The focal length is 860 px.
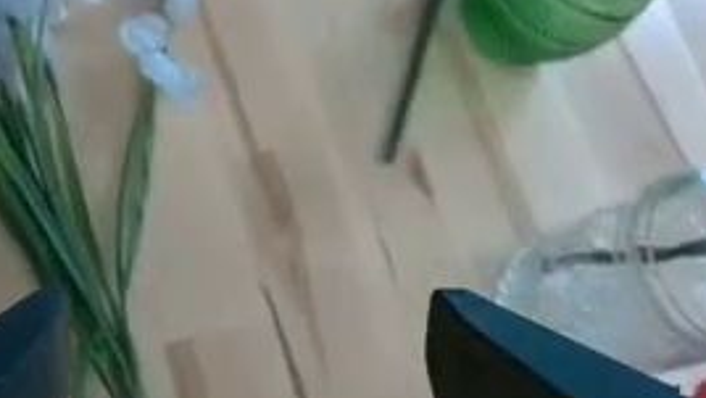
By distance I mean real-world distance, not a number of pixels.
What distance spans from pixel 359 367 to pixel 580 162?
0.153 m

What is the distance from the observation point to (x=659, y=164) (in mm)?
435

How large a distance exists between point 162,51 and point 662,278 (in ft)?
0.633

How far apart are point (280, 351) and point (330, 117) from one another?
0.338 ft

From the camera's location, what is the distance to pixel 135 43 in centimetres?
31.9

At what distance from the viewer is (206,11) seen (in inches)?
14.12

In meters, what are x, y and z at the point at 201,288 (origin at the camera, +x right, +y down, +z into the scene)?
(-0.057, 0.033, 0.315)

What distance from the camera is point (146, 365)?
0.297 m

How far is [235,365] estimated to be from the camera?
311 mm

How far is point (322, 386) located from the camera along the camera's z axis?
1.063 ft

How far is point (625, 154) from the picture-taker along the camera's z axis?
429 mm

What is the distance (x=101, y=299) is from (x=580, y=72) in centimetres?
26.1

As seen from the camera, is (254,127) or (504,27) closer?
(254,127)

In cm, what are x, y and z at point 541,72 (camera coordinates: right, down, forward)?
(8.5, -6.0, 42.5)

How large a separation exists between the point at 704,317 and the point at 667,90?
18.6 cm

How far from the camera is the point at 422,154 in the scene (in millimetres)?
379

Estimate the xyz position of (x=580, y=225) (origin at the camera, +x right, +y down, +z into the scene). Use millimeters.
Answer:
(84, 10, 349)

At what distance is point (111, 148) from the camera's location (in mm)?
319

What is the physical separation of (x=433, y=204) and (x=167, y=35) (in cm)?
13.2

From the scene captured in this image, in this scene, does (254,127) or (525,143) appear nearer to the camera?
(254,127)
